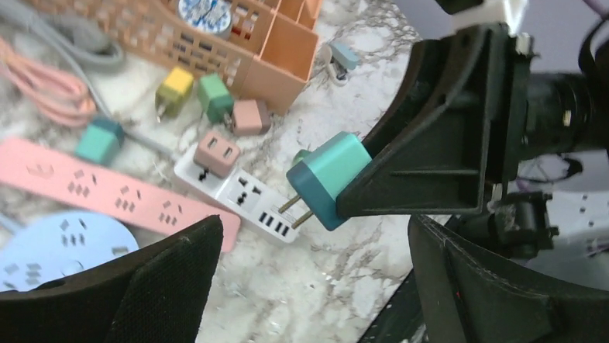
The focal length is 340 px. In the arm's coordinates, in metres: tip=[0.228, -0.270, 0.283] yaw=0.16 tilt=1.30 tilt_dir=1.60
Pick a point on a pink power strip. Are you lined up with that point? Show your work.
Pink power strip: pixel (39, 170)
Going straight down, the gripper lands at: (219, 281)
Error right in the picture ≈ -0.178 m
Error up in the picture ≈ 0.089 m
Picture right, in the arm's axes = (cos(yaw), sin(yaw)) = (cos(0.16), sin(0.16)) = (0.987, 0.159)
Picture up, in the arm's axes = (-sin(yaw), cos(yaw)) = (-0.159, 0.987)
Move = error right × picture right + error up × picture up = -0.178 × (0.987, 0.159) + 0.089 × (-0.159, 0.987) = (-0.190, 0.060) m
Target = tip + move = (0.228, -0.270) + (-0.190, 0.060) = (0.038, -0.210) m
Distance to move = √((-0.190)² + 0.060²) = 0.199 m
Lined up (within 0.02 m)? 0.199 ≥ 0.02, so no
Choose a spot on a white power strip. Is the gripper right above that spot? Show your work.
White power strip: pixel (238, 193)
Going straight down, the gripper lands at: (219, 281)
Error right in the picture ≈ 0.005 m
Error up in the picture ≈ 0.094 m
Picture right, in the arm's axes = (cos(yaw), sin(yaw)) = (cos(0.16), sin(0.16)) = (0.987, 0.159)
Picture up, in the arm's axes = (-sin(yaw), cos(yaw)) = (-0.159, 0.987)
Move = error right × picture right + error up × picture up = 0.005 × (0.987, 0.159) + 0.094 × (-0.159, 0.987) = (-0.010, 0.094) m
Target = tip + move = (0.228, -0.270) + (-0.010, 0.094) = (0.218, -0.176) m
Distance to move = √((-0.010)² + 0.094²) = 0.095 m
Lined up (within 0.02 m)? 0.095 ≥ 0.02, so no
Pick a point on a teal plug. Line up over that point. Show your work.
Teal plug: pixel (103, 136)
Going straight down, the gripper lands at: (219, 281)
Error right in the picture ≈ -0.134 m
Error up in the picture ≈ 0.128 m
Picture right, in the arm's axes = (cos(yaw), sin(yaw)) = (cos(0.16), sin(0.16)) = (0.987, 0.159)
Picture up, in the arm's axes = (-sin(yaw), cos(yaw)) = (-0.159, 0.987)
Move = error right × picture right + error up × picture up = -0.134 × (0.987, 0.159) + 0.128 × (-0.159, 0.987) = (-0.153, 0.105) m
Target = tip + move = (0.228, -0.270) + (-0.153, 0.105) = (0.075, -0.165) m
Distance to move = √((-0.153)² + 0.105²) = 0.186 m
Lined up to begin with (within 0.02 m)? 0.186 ≥ 0.02, so no
